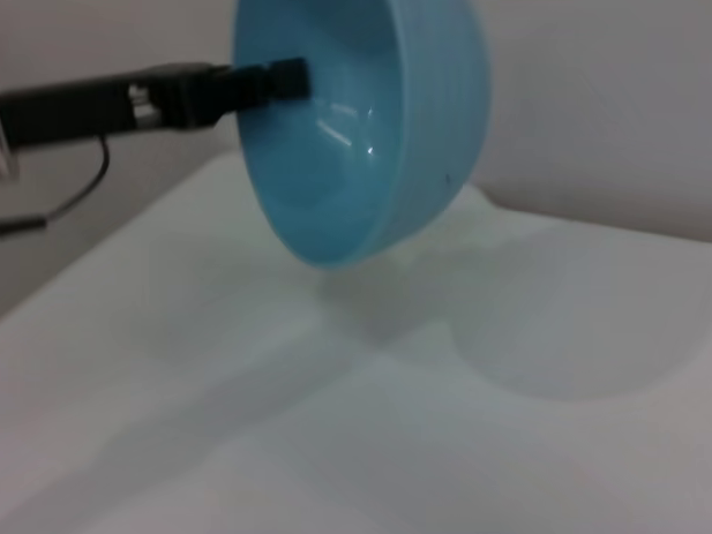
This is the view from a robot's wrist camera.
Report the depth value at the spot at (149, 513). The spot at (149, 513) sits about 42.8 centimeters away.
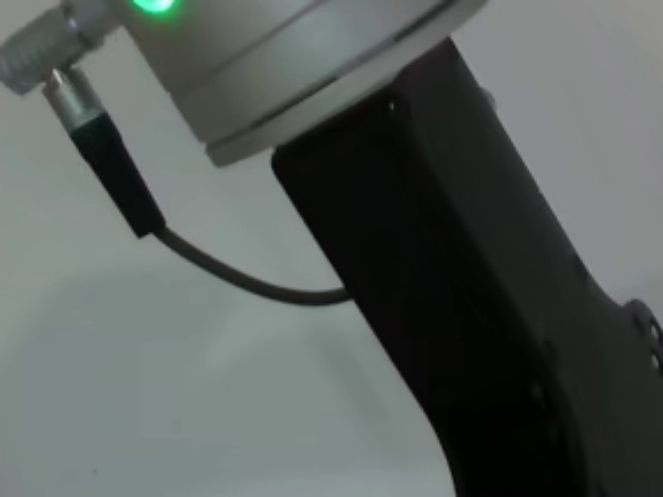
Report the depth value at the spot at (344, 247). The spot at (344, 247) sits about 24.3 centimeters away.
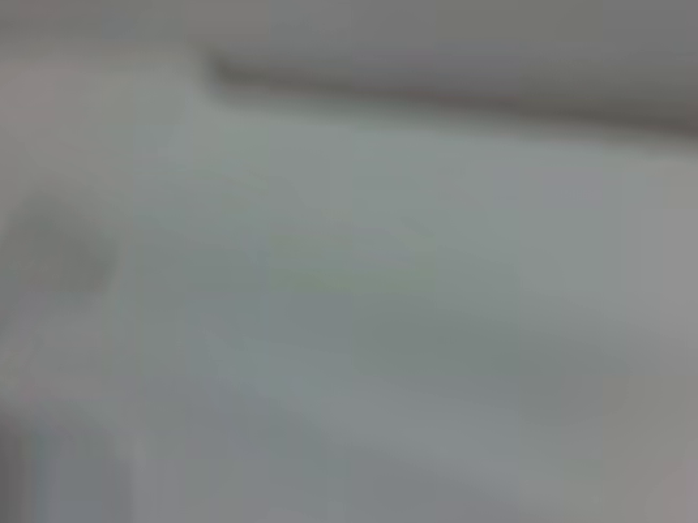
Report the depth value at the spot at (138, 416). The spot at (138, 416) sits about 39.0 centimeters away.
